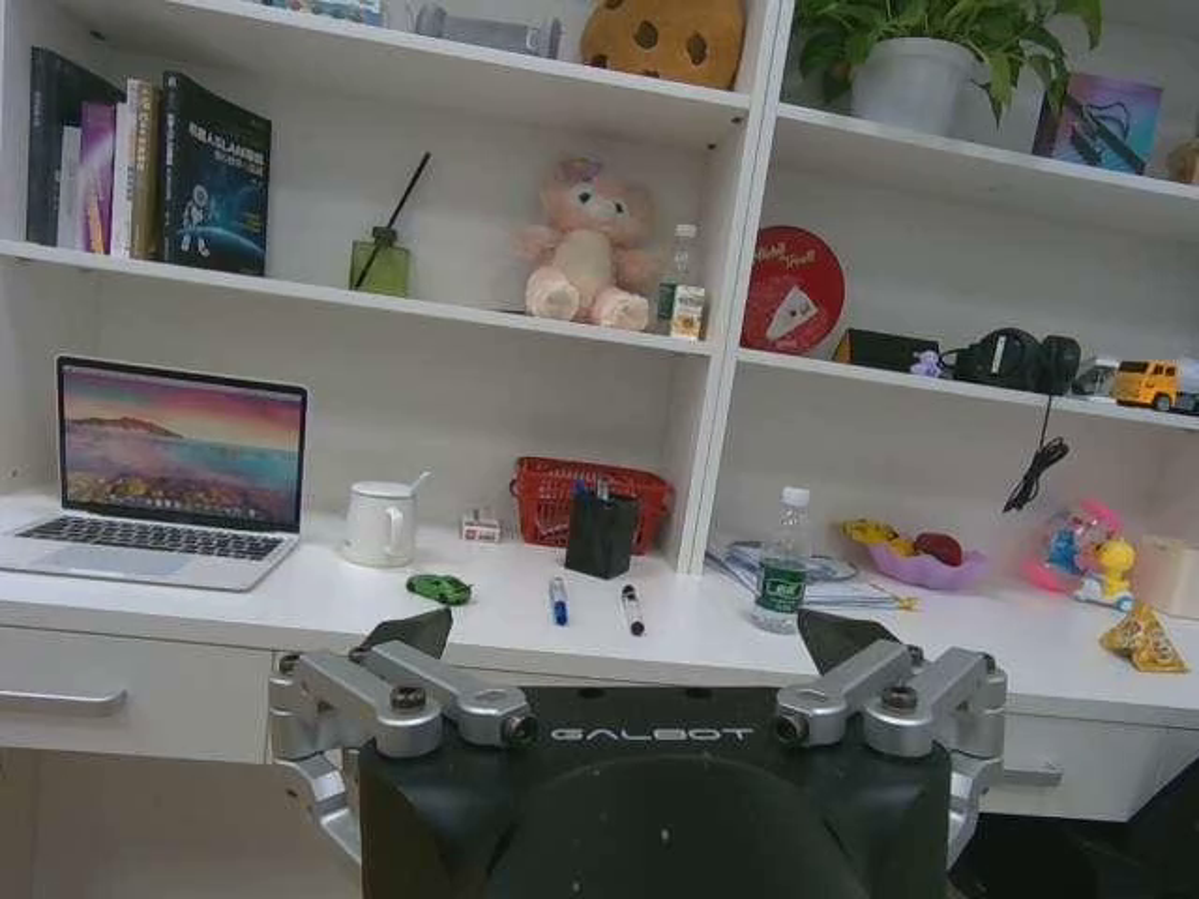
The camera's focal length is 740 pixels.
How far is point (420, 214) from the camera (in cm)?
121.1
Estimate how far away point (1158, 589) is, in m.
1.291
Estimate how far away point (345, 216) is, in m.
1.197
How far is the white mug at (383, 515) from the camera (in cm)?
92.3
